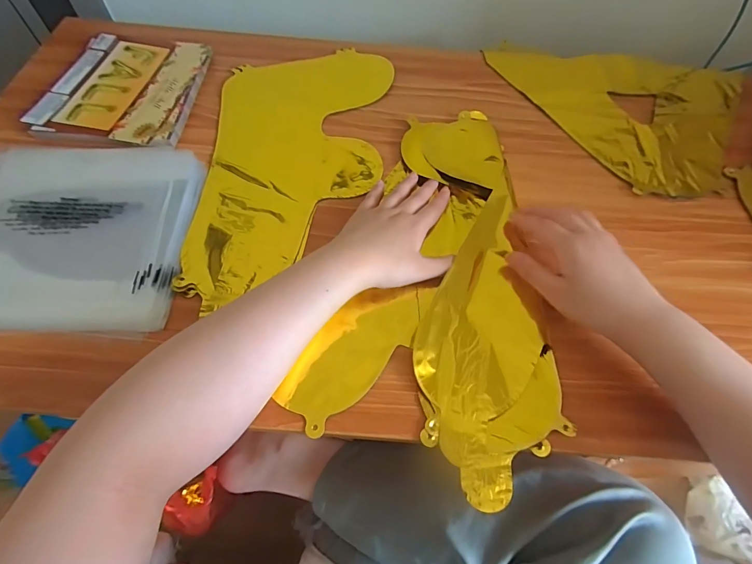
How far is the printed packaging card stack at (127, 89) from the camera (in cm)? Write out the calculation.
Opposite edges: (22, 115), (182, 132)
Actual size ~ 20.6 cm
Size in pixels = sqrt((182 - 22)**2 + (132 - 115)**2) = 161 px
Focal length ~ 380 px
Distance = focal length * actual size / size in pixels = 380 * 20.6 / 161 = 48.6 cm
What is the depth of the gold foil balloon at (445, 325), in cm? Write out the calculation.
Opposite edges: (476, 110), (314, 438)
Actual size ~ 38.0 cm
Size in pixels = sqrt((476 - 314)**2 + (438 - 110)**2) = 366 px
Distance = focal length * actual size / size in pixels = 380 * 38.0 / 366 = 39.5 cm
